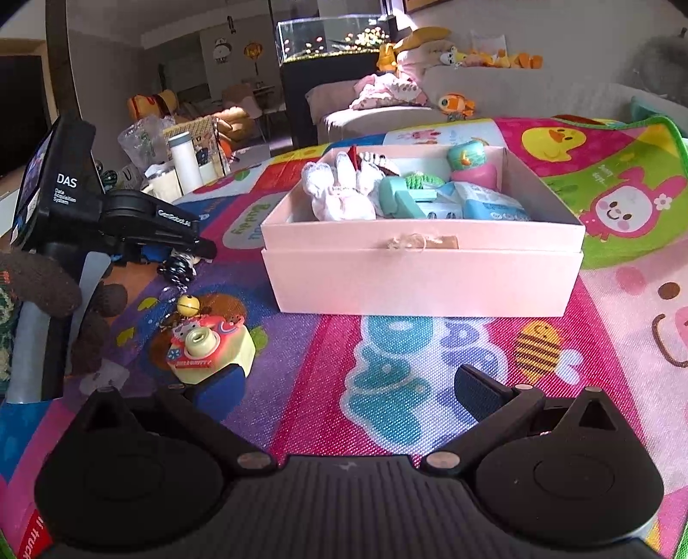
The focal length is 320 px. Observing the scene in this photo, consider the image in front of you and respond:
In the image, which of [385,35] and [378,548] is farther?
[385,35]

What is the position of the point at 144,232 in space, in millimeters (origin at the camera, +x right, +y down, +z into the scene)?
(-147, -42, 194)

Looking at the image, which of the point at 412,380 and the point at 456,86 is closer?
the point at 412,380

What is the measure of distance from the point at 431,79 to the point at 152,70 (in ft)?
14.692

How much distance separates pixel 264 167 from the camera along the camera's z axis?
0.509 meters

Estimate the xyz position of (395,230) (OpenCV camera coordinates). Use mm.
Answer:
(25, -32, 169)

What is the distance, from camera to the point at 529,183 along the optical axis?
22.2cm

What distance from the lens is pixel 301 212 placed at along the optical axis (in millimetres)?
241

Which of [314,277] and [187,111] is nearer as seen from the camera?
[314,277]

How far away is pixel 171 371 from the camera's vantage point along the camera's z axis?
0.612 ft

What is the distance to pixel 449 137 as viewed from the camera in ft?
1.463

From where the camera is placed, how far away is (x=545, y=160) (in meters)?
0.360

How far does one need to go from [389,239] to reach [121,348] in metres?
0.221

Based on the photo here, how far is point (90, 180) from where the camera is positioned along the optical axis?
6.663 feet

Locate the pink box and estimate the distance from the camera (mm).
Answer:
(421,274), 181 mm

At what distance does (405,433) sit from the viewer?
0.139 metres

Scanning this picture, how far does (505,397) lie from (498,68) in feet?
5.027

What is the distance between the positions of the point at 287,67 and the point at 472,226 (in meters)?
2.393
